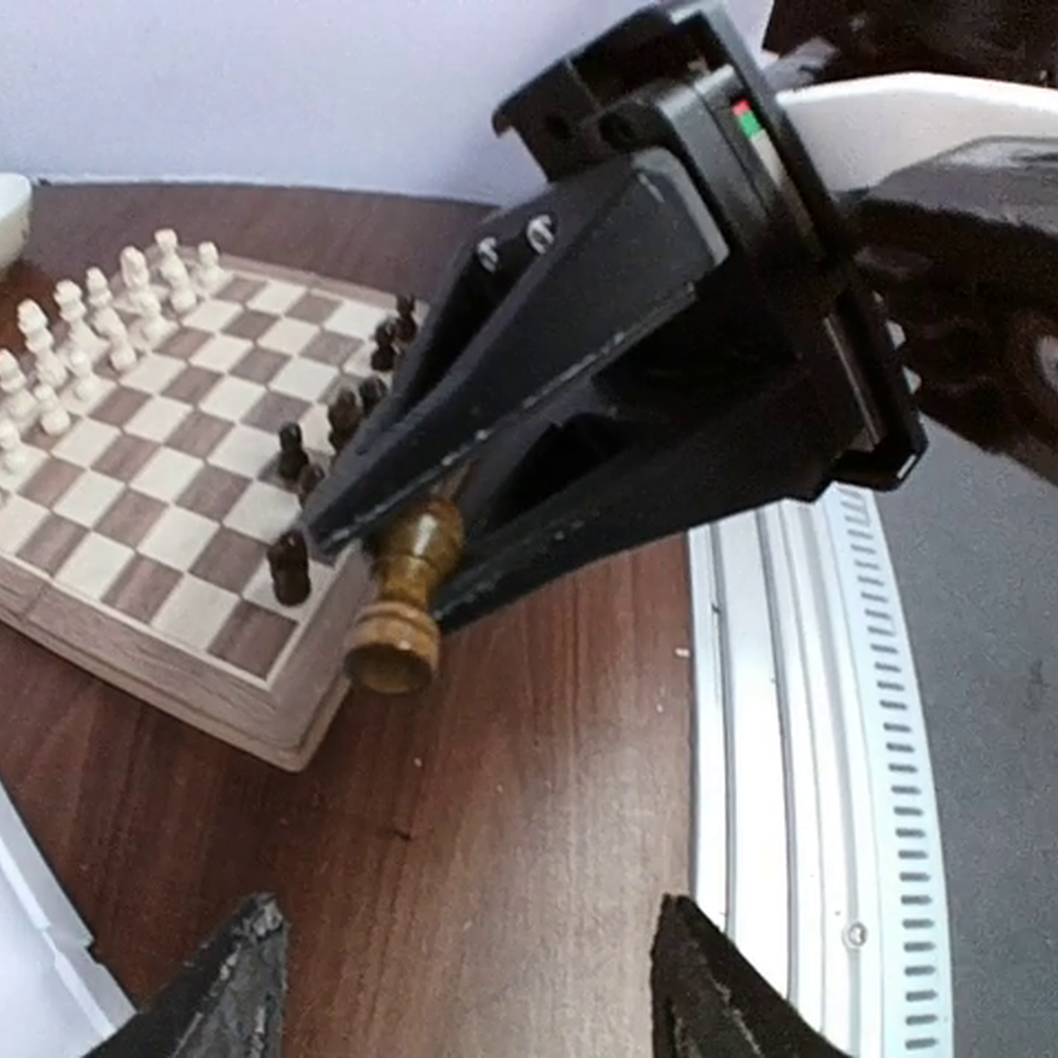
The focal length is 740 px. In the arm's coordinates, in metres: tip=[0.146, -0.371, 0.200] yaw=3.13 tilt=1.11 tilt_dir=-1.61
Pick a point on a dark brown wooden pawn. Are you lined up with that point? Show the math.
Dark brown wooden pawn: at (395, 640)
Where the gripper would land, going straight down: (437, 1013)
Error right in the image ≈ -0.012 m
Error up in the image ≈ 0.037 m
Image right, in the arm's axes = (cos(yaw), sin(yaw)) = (cos(3.13), sin(3.13)) = (-1.000, 0.012)
Image up, in the arm's axes = (-sin(yaw), cos(yaw)) = (-0.012, -1.000)
Move = error right × image right + error up × image up = -0.012 × (-1.000, 0.012) + 0.037 × (-0.012, -1.000) = (0.012, -0.037) m
New position = tip + move = (0.146, -0.371) + (0.012, -0.037) = (0.158, -0.408) m
Distance to move = √(0.012² + (-0.037)²) = 0.039 m
Lined up (within 0.02 m)? 0.039 ≥ 0.02, so no
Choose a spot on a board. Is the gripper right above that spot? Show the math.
Board: at (122, 549)
Where the gripper would land, going straight down: (437, 1013)
Error right in the image ≈ -0.153 m
Error up in the image ≈ 0.183 m
Image right, in the arm's axes = (cos(yaw), sin(yaw)) = (cos(3.13), sin(3.13)) = (-1.000, 0.012)
Image up, in the arm's axes = (-sin(yaw), cos(yaw)) = (-0.012, -1.000)
Move = error right × image right + error up × image up = -0.153 × (-1.000, 0.012) + 0.183 × (-0.012, -1.000) = (0.151, -0.185) m
New position = tip + move = (0.146, -0.371) + (0.151, -0.185) = (0.297, -0.556) m
Distance to move = √(0.151² + (-0.185)²) = 0.239 m
Lined up (within 0.02 m)? 0.239 ≥ 0.02, so no
